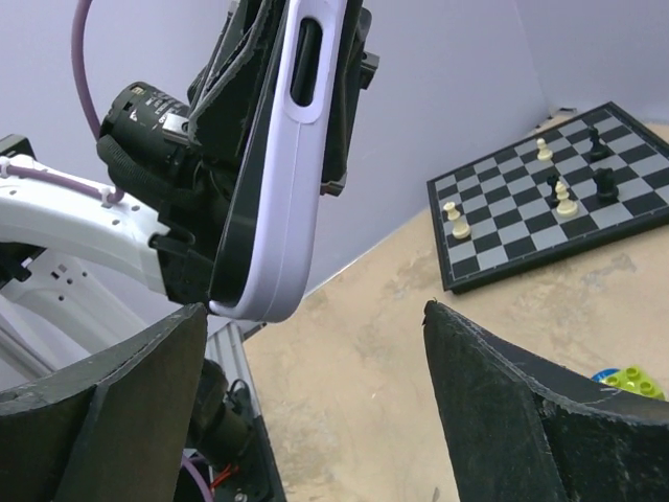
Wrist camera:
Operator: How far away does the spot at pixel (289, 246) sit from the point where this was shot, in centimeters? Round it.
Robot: About 9 cm.
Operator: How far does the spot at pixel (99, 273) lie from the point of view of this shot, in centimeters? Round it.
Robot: About 73 cm.
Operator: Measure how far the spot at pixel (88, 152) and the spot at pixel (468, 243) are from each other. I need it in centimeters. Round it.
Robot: About 61 cm.
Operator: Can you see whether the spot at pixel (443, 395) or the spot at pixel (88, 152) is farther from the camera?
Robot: The spot at pixel (88, 152).
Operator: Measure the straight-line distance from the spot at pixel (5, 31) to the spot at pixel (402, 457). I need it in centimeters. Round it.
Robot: About 78 cm.
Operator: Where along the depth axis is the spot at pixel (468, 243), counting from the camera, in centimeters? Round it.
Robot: About 65 cm.
